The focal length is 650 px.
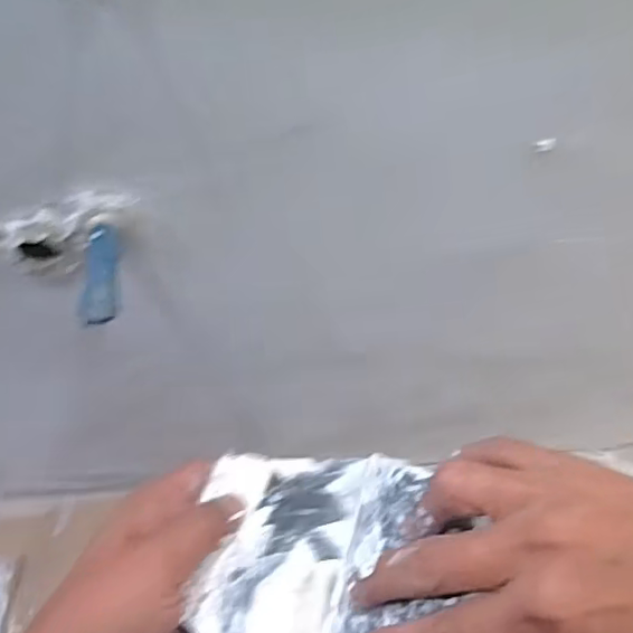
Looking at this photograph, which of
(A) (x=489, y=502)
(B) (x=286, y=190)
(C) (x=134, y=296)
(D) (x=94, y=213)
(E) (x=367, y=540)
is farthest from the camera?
(B) (x=286, y=190)

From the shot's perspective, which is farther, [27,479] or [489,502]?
[27,479]

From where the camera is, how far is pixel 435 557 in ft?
0.858

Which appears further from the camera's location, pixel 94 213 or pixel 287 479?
pixel 94 213

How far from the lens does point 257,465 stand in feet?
1.183

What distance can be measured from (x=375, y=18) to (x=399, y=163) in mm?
169

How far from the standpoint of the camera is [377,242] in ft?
2.592

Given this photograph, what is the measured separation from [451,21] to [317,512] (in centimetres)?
63.7

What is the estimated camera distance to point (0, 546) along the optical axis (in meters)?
0.859

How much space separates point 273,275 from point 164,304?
13.1 centimetres

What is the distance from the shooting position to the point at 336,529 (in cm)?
33.4

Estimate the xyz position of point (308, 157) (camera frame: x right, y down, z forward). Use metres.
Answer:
(-0.010, -0.184, 0.754)

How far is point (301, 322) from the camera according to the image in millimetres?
777

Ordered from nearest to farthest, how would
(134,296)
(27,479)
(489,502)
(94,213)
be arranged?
(489,502), (94,213), (134,296), (27,479)

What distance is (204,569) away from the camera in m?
0.320

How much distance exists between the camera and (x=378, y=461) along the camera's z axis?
14.07 inches

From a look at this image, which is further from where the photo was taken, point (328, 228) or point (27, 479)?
point (27, 479)

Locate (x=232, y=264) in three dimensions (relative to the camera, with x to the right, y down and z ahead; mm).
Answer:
(-96, -59, 741)

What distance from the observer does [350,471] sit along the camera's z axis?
357 millimetres

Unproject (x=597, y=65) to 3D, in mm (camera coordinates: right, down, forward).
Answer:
(384, -343, 893)

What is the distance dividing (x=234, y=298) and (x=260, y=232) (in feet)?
0.265

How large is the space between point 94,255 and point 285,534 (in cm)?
26.8

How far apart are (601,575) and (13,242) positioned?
0.466m
